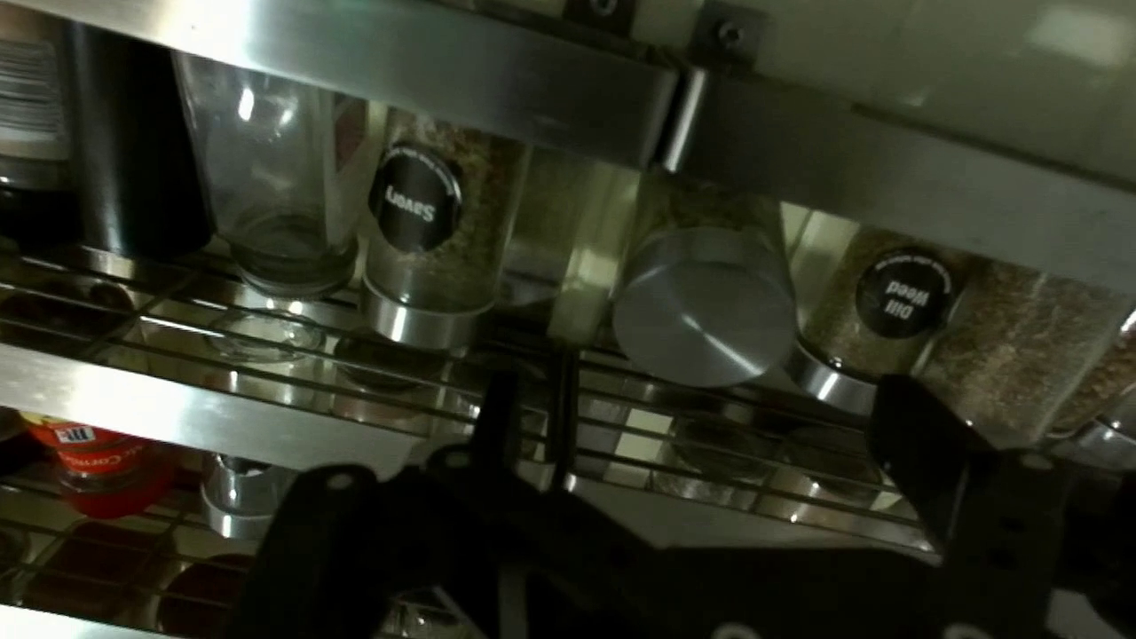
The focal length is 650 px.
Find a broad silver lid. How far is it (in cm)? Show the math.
Pixel: (704, 318)
Edges: (614, 307), (794, 307)
Apparent span = 794 − 614 = 180 px
True span ≈ 4.1 cm
Distance from the camera = focal length × true span ÷ apparent span = 650 × 4.1 ÷ 180 = 14.8 cm
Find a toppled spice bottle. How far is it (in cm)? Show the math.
Pixel: (451, 169)
Edges: (376, 220), (503, 250)
Apparent span = √((503 − 376)² + (250 − 220)²) = 130 px
True span ≈ 3.8 cm
Distance from the camera = focal length × true span ÷ apparent span = 650 × 3.8 ÷ 130 = 19.0 cm
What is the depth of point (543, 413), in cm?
24.7
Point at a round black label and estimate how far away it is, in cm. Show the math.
Pixel: (415, 189)
Edges: (372, 186), (458, 214)
Apparent span = √((458 − 372)² + (214 − 186)²) = 90 px
True span ≈ 2.7 cm
Distance from the camera = focal length × true span ÷ apparent span = 650 × 2.7 ÷ 90 = 19.5 cm
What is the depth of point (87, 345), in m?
0.209
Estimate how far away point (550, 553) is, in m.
0.085
